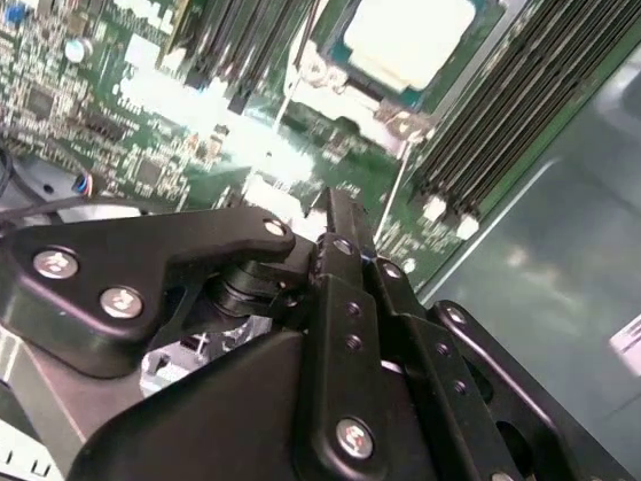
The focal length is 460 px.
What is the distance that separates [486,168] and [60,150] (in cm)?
21.6

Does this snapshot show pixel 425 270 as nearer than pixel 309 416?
No

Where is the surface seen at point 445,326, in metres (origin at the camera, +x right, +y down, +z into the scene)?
(0.031, 0.022, 0.114)

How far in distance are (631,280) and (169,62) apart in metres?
0.19

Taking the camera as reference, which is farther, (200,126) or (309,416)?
(200,126)

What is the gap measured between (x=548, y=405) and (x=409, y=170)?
0.15 m

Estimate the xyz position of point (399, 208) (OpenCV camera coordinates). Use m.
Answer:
(0.042, -0.017, 0.242)

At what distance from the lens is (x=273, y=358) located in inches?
3.09

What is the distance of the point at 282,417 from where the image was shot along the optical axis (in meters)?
0.07

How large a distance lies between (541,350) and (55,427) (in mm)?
240

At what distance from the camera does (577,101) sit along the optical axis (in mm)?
212

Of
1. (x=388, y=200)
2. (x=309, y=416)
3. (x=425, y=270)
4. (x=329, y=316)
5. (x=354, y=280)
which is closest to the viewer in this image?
(x=309, y=416)

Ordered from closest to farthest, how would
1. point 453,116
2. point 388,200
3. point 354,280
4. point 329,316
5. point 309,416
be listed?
point 309,416 → point 329,316 → point 354,280 → point 453,116 → point 388,200

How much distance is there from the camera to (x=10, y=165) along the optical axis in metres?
0.22

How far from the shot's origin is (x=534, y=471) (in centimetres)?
9.3

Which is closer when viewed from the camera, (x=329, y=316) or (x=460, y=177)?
(x=329, y=316)

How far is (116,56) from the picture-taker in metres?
0.20

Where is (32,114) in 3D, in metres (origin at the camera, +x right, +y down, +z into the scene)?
(-0.141, -0.062, 0.217)

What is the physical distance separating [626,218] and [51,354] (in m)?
0.18

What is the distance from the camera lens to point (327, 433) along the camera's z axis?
0.06 metres

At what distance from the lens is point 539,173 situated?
22.4cm

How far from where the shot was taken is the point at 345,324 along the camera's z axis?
8.6cm

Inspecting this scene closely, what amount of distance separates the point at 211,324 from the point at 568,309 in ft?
0.45
